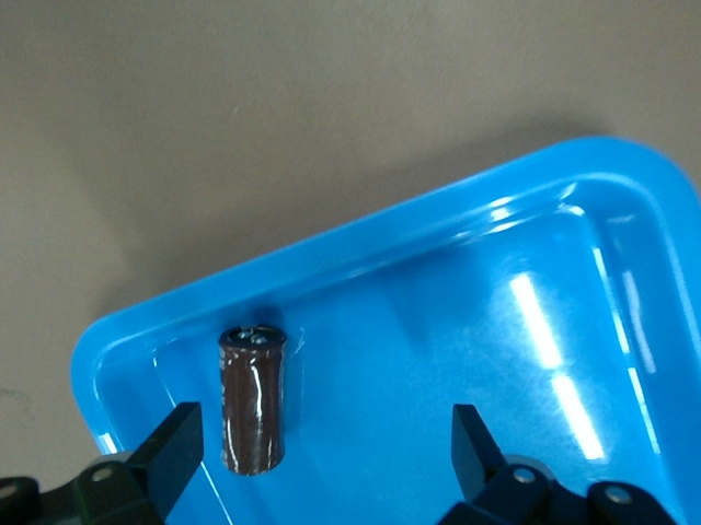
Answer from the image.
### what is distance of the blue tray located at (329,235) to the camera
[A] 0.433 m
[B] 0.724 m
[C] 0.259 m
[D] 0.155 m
D

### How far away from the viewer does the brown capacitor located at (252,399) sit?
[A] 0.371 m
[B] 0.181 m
B

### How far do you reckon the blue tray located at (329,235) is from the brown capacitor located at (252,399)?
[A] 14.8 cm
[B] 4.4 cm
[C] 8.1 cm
C

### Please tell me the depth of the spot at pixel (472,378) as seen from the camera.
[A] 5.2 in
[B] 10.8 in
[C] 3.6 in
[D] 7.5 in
D

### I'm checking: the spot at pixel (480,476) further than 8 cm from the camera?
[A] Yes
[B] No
A

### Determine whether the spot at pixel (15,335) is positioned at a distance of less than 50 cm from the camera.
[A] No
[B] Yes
B

